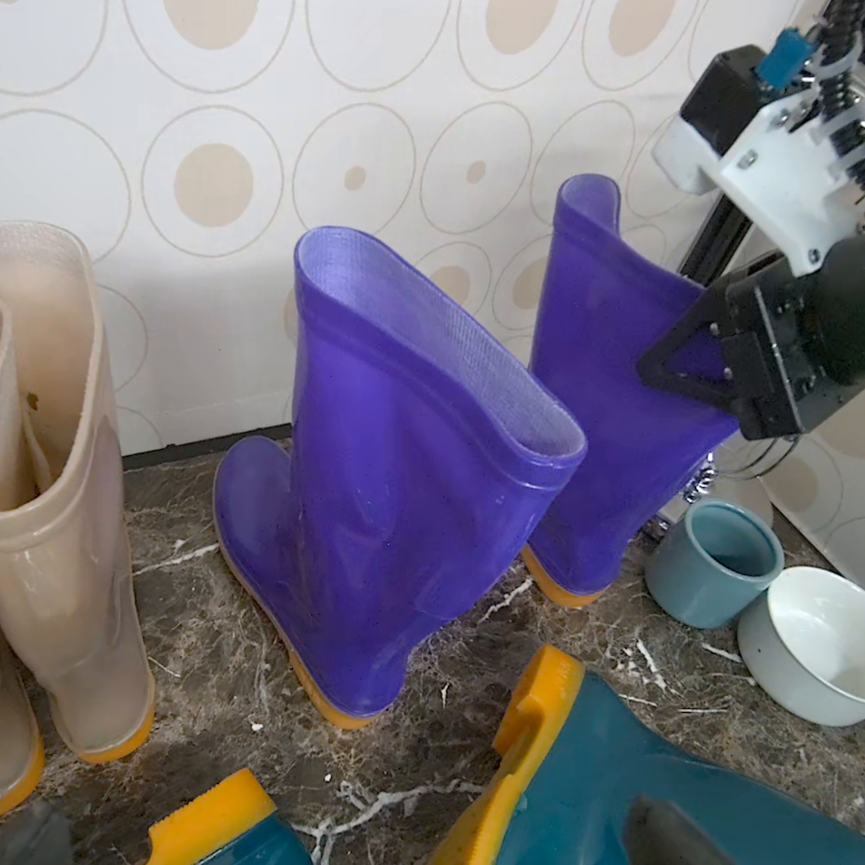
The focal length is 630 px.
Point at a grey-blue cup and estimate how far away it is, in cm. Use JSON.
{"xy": [716, 528], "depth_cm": 52.2}
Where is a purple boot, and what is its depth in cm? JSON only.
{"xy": [373, 528], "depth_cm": 30.8}
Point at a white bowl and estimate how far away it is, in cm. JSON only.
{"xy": [815, 621], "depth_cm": 51.9}
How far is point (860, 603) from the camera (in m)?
0.499
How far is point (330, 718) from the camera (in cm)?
43.0
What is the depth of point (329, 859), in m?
0.381
